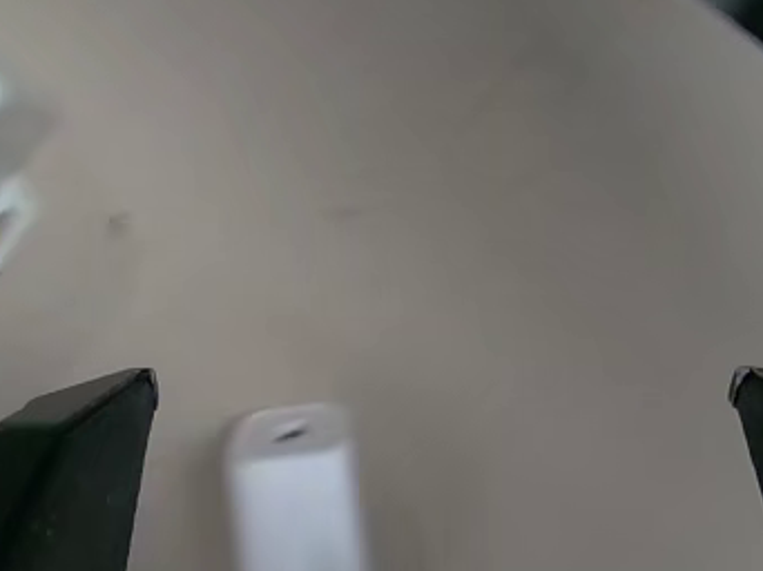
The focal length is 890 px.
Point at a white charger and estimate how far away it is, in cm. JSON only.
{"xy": [302, 547], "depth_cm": 16.6}
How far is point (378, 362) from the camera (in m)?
0.192
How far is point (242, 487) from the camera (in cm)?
16.3
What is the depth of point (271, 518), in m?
0.164
